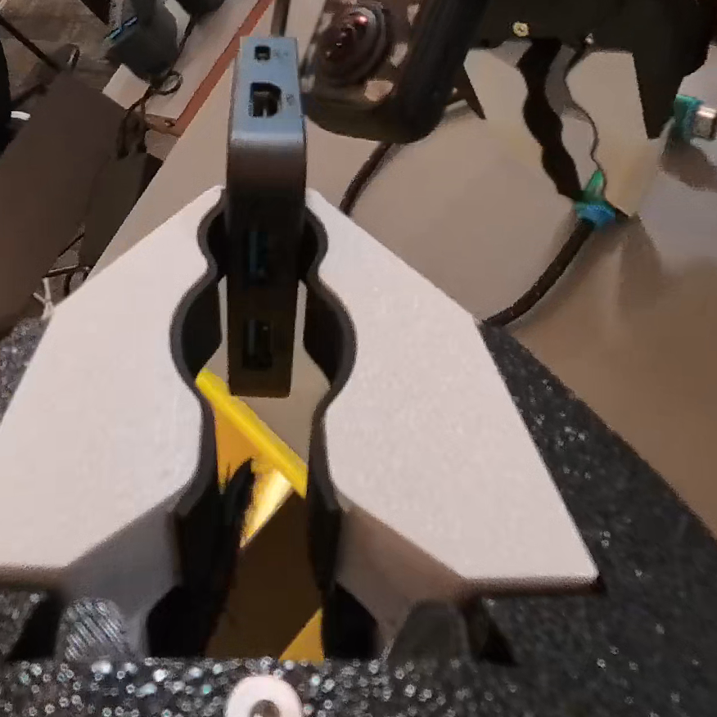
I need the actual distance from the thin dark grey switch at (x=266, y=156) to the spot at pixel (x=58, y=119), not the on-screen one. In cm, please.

It comes to 54.4 centimetres.

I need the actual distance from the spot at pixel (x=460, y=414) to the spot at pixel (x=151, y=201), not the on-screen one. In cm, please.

It comes to 46.6 centimetres.

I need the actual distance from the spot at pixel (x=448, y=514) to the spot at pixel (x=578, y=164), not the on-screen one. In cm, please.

It comes to 28.6 centimetres.

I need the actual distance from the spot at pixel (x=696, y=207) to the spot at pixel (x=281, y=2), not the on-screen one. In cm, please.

It comes to 19.6 centimetres.

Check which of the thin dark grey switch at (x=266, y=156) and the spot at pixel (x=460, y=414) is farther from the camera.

It would be the thin dark grey switch at (x=266, y=156).

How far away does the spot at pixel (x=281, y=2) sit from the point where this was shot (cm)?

The depth is 21.8 centimetres.

